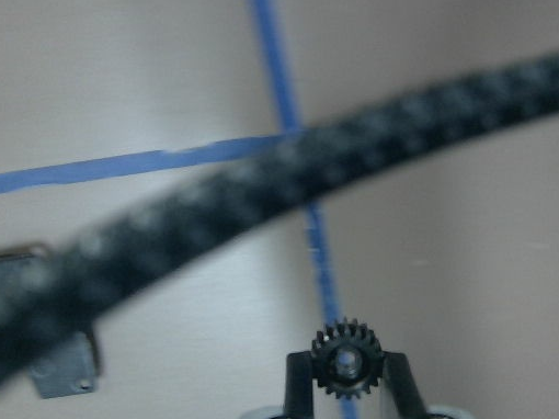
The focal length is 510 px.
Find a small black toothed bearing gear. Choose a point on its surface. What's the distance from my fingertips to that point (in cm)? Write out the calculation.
Where the fingertips would meet: pixel (346, 384), depth ~ 16.0 cm
Small black toothed bearing gear: pixel (345, 352), depth ~ 15.0 cm
Ahead = object depth - fingertip depth = 15.0 - 16.0 = -1.0 cm
Right of the fingertips ~ -0.1 cm
Down from the fingertips ~ -1.3 cm
Straight-line distance = sqrt(ahead**2 + right**2 + down**2) = sqrt((-1.0)**2 + (-0.1)**2 + (-1.3)**2) = 1.6 cm
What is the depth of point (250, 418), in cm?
11.4
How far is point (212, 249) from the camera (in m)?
0.139
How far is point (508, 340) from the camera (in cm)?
28.1
